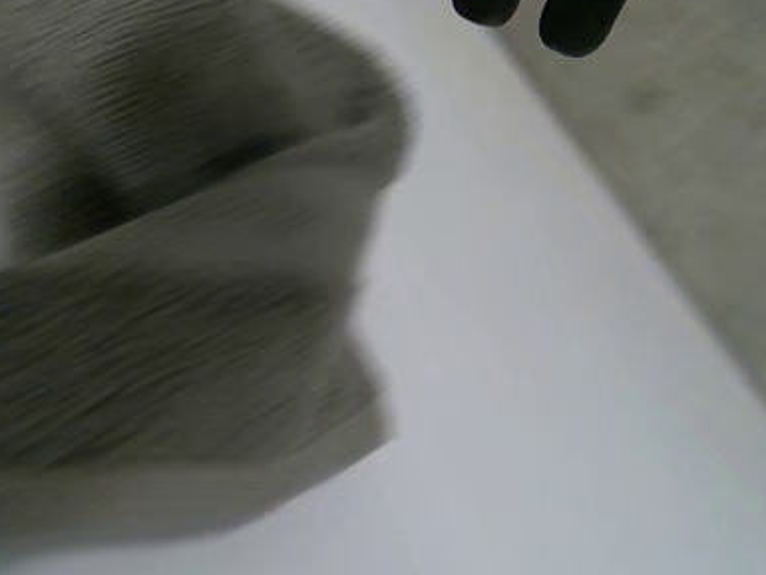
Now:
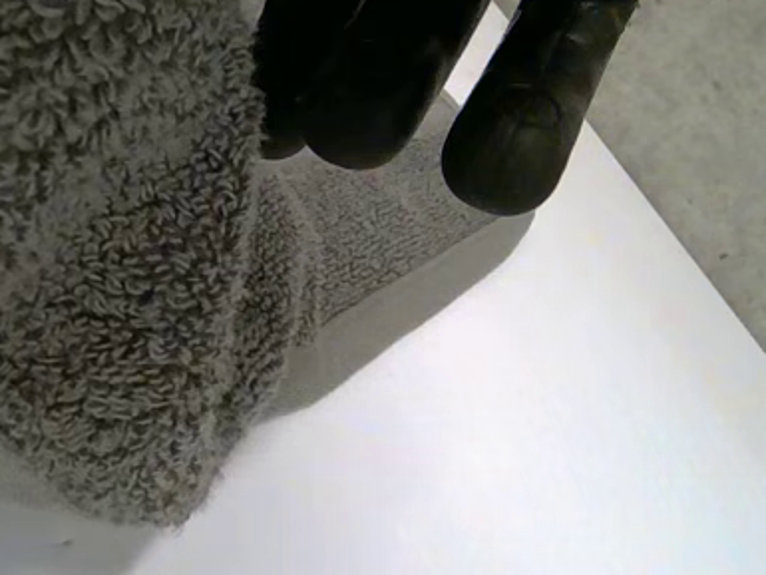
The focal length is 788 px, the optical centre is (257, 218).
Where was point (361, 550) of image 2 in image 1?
[458, 547]
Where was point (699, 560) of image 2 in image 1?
[687, 563]
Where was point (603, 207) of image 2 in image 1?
[620, 269]
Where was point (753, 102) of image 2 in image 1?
[749, 180]
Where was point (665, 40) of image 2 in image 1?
[676, 123]
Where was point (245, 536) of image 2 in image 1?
[391, 536]
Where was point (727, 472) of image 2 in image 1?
[713, 495]
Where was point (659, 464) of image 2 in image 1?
[659, 489]
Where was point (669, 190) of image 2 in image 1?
[676, 249]
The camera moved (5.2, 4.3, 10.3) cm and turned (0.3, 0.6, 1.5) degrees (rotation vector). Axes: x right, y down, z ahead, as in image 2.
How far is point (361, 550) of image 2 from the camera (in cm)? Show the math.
Same point in image 1: (458, 547)
Lens distortion: small
Without the rotation = (458, 547) rotated by (-0.3, -0.6, -1.5) degrees = (458, 546)
Disparity in x = 458 - 361 = 97 px
Pixels from centre = 458 - 257 = 201 px
Depth = (focal length * move right - pixels from centre * move ahead) / disparity = (788 * 5.2 - 201 * 10.3) / 97 = (4097.6 - 2070.3) / 97 = 2027.3 / 97 = 20.9 cm
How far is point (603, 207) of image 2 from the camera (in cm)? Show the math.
Same point in image 1: (620, 269)
Lens distortion: small
Without the rotation = (620, 269) rotated by (-0.3, -0.6, -1.5) degrees = (611, 264)
Disparity in y = 264 - 207 = 57 px
Pixels from centre = 264 - 218 = 46 px
Depth = (focal length * move down - pixels from centre * move ahead) / disparity = (788 * 4.3 - 46 * 10.3) / 57 = (3388.4 - 473.8) / 57 = 2914.6 / 57 = 51.1 cm
